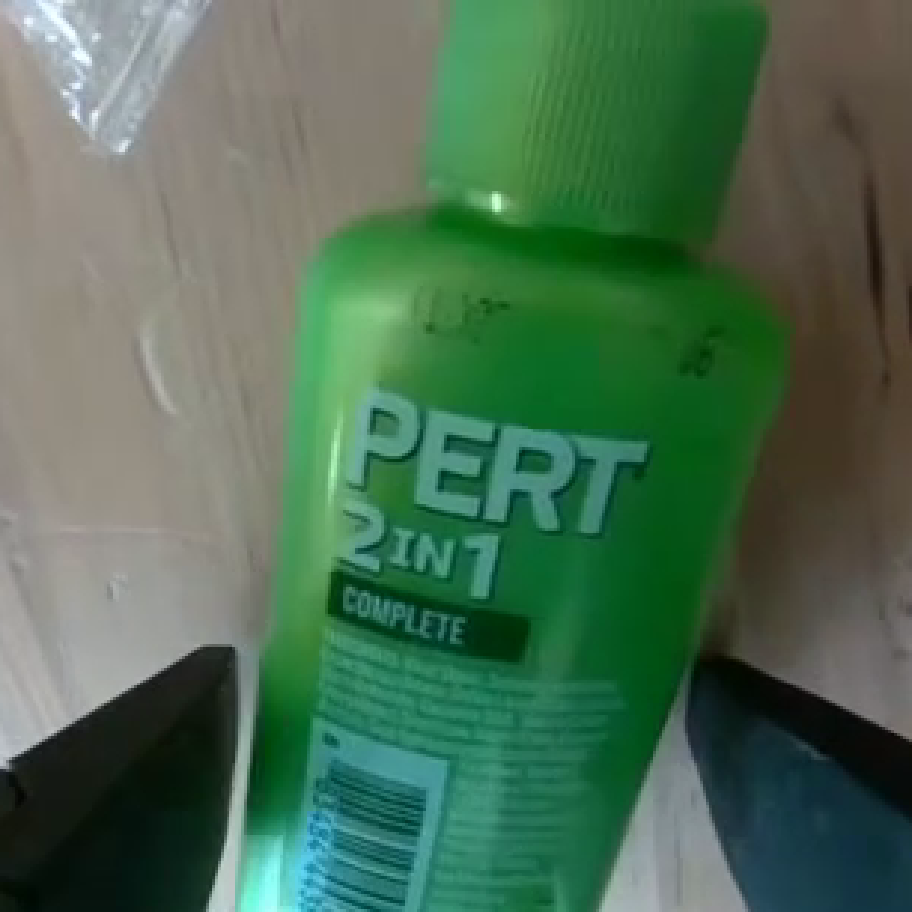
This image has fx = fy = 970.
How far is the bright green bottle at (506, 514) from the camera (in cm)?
7.8
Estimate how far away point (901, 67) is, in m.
0.074
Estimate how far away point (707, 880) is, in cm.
10.9
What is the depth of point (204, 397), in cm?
9.0
